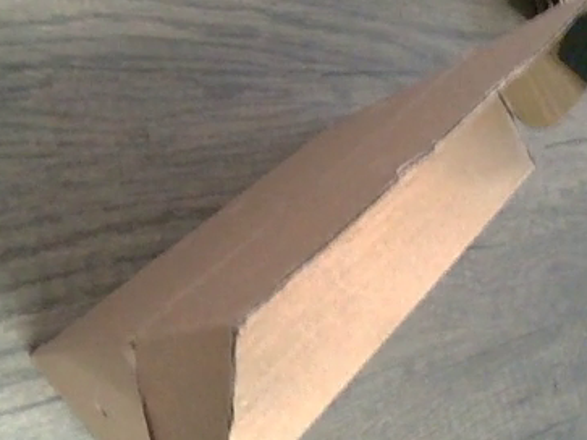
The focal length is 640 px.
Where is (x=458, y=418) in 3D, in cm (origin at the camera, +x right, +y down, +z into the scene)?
(8.9, 10.7, 34.1)

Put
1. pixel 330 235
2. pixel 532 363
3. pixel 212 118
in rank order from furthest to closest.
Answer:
pixel 532 363 > pixel 212 118 > pixel 330 235

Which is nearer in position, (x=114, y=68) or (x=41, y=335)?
(x=41, y=335)

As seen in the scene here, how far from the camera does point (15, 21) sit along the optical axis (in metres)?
0.24

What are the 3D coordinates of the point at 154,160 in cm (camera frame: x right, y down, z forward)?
(-5.8, -2.4, 26.5)

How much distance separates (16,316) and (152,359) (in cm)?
10.0

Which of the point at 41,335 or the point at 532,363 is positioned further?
the point at 532,363

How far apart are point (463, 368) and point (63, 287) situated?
223 millimetres

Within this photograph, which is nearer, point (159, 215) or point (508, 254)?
point (159, 215)

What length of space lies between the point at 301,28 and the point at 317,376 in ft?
0.69

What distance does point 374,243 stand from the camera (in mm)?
195

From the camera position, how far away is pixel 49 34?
0.817ft

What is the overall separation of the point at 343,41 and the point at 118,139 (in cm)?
14.6

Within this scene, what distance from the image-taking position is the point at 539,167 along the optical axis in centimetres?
43.1

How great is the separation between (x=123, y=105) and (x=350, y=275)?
0.13 metres

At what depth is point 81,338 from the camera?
0.19 m

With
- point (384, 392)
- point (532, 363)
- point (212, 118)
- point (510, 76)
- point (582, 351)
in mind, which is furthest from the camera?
point (582, 351)

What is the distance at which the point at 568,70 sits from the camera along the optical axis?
228 mm

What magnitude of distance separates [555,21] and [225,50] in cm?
14.4

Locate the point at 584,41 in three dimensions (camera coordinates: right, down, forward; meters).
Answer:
(0.096, -0.059, 0.219)

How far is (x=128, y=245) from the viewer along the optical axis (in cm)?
25.0

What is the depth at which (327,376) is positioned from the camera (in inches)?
6.84

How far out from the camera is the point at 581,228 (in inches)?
17.67
